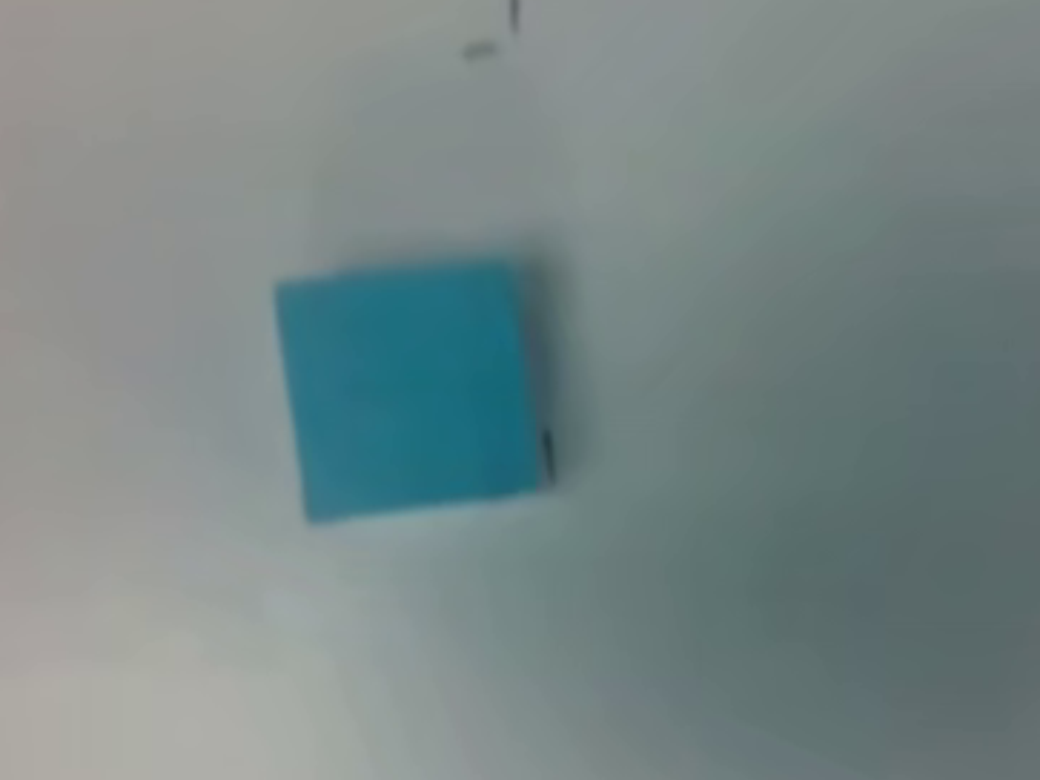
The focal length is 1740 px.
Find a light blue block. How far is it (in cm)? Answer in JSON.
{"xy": [405, 362], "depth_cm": 30.5}
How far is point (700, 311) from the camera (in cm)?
35.3
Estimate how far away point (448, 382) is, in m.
0.306
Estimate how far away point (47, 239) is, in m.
0.342
